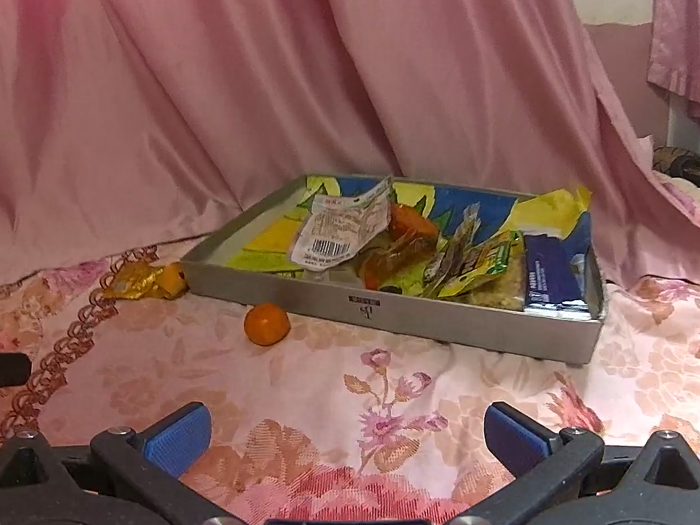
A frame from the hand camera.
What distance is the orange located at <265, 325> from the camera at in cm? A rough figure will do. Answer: 31 cm
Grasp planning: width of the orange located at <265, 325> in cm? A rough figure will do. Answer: 3 cm
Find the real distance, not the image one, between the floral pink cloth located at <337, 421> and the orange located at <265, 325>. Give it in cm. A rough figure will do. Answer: 10 cm
